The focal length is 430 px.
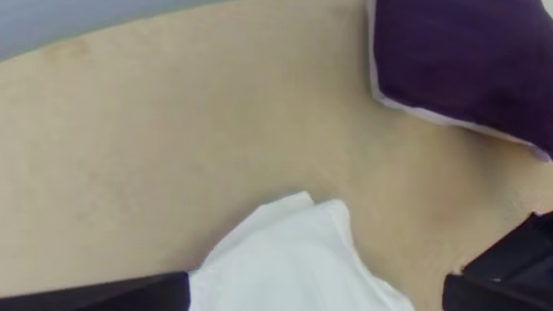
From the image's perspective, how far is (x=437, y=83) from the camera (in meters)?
0.39

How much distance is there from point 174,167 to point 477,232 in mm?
329

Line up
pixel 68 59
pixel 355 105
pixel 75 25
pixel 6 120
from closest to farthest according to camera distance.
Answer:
pixel 6 120
pixel 68 59
pixel 355 105
pixel 75 25

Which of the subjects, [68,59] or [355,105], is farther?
[355,105]

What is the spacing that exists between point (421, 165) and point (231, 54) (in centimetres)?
22.8

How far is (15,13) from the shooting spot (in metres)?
0.41

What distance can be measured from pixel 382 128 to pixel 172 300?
377 mm

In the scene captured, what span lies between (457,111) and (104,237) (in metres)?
0.36

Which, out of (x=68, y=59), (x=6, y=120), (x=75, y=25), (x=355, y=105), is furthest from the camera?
(x=75, y=25)

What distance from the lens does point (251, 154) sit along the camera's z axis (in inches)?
14.60

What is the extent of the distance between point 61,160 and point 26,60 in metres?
0.10

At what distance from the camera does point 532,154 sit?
1.768 feet

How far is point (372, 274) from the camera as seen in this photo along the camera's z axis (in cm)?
36.5

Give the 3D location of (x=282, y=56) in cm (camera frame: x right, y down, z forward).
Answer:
(0.5, -10.0, 42.9)

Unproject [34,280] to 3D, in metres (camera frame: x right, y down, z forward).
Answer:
(-0.174, 0.086, 0.263)

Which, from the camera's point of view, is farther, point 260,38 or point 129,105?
point 260,38

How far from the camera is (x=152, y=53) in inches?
14.72

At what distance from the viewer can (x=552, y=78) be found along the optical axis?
42.5cm

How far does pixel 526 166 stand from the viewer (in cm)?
52.3

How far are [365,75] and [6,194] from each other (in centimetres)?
37.2

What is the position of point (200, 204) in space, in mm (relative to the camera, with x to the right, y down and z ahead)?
(-60, 38, 335)

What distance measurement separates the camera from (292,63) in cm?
43.1

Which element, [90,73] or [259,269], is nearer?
[259,269]
